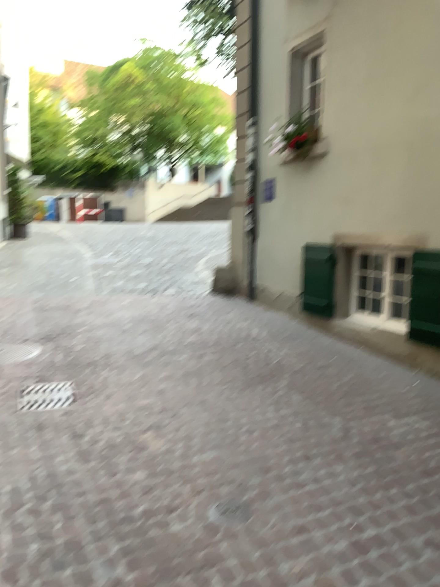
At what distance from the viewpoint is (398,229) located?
15.2 feet

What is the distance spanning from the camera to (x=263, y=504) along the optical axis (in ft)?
8.09

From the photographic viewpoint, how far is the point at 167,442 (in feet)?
10.1

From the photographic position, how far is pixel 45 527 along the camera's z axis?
88.2 inches

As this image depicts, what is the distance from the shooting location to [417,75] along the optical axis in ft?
14.0

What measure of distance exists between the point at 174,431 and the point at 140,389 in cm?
79

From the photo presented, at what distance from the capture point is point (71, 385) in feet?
13.1

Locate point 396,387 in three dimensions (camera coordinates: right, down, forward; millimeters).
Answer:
(1440, 785, 4035)

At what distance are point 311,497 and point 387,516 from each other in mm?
371

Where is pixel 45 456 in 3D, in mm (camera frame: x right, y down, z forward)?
(-1022, 960, 2871)

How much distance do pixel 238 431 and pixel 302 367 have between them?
4.80 feet

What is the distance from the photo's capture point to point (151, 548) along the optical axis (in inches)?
84.1

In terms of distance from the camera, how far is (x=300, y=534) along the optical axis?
88.7 inches

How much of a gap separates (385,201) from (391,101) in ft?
3.00

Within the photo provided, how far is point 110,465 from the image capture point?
2.79 metres

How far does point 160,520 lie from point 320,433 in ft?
4.37

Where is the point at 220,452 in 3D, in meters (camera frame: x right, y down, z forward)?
(-0.01, 0.97, 2.98)
